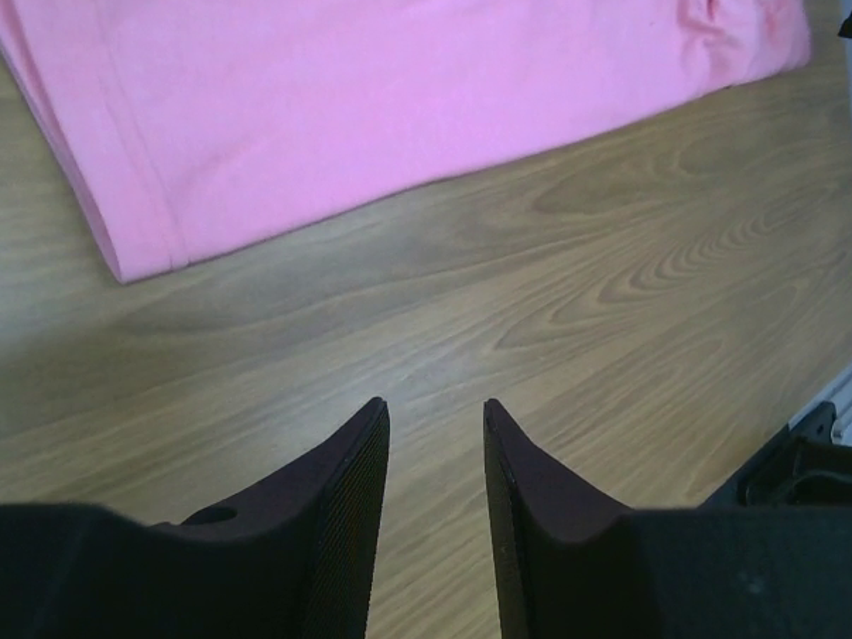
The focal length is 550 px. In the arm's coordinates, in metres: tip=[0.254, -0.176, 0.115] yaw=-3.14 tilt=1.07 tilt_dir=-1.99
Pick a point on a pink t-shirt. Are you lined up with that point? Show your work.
Pink t-shirt: at (212, 126)
Going straight down, the gripper lands at: (295, 390)
Gap right in the image: about -0.036 m
Gap up in the image: about 0.102 m
Image right, in the arm's axes = (cos(yaw), sin(yaw)) = (cos(-3.14), sin(-3.14)) = (-1.000, -0.002)
Image up, in the arm's axes = (-sin(yaw), cos(yaw)) = (0.002, -1.000)
Move = gap right * image right + gap up * image up = -0.036 * (-1.000, -0.002) + 0.102 * (0.002, -1.000) = (0.036, -0.102) m
New position = tip + move = (0.254, -0.176) + (0.036, -0.102) = (0.290, -0.278) m
Distance to move = sqrt(0.036^2 + (-0.102)^2) = 0.108 m
Lined up (within 0.02 m)? 0.108 >= 0.02, so no
